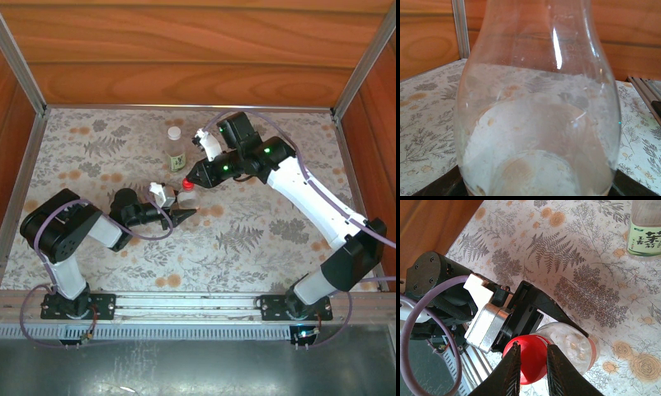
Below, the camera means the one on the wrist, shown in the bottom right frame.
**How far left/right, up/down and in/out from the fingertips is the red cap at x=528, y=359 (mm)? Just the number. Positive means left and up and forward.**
+4, -6, +0

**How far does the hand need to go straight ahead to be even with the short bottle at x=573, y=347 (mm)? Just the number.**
56

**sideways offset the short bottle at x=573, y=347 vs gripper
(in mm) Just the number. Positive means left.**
-43

